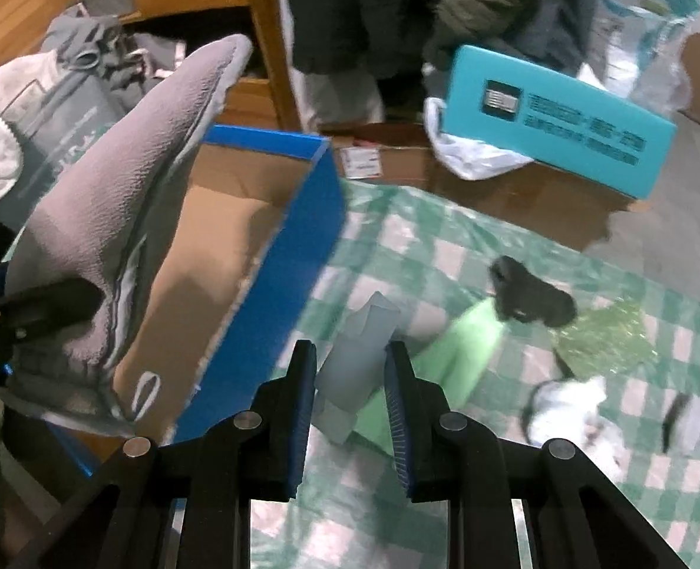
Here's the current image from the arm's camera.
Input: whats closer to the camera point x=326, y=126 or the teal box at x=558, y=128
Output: the teal box at x=558, y=128
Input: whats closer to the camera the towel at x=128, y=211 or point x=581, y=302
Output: the towel at x=128, y=211
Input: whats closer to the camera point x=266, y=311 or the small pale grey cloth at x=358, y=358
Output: the small pale grey cloth at x=358, y=358
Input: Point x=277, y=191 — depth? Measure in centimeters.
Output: approximately 35.6 centimeters
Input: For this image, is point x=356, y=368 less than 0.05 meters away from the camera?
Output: no
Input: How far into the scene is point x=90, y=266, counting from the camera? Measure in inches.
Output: approximately 4.5 inches
